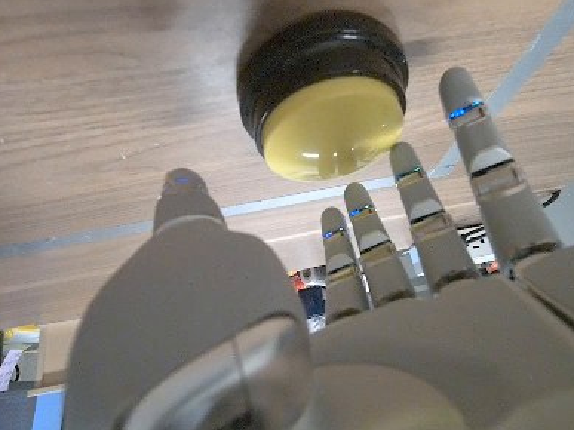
<question>Looking from the camera, how much further away is pixel (218, 106) than the button @ (325, 100) (cm)?</question>
<answer>3.8 centimeters</answer>
<question>Looking from the camera, how much further away is pixel (565, 215) than pixel (393, 193) (cm)?</question>
<answer>98.4 centimeters</answer>
<question>Looking from the camera, how much further away is pixel (64, 280) than pixel (187, 36) (cm)?</question>
<answer>23.9 centimeters</answer>
<question>Looking from the camera, how much further away is pixel (551, 197) than pixel (98, 46) (cm)?</question>
<answer>28.4 centimeters</answer>
<question>How far off is pixel (218, 106) from pixel (64, 280) (cm)?</question>
<answer>31.2 centimeters</answer>
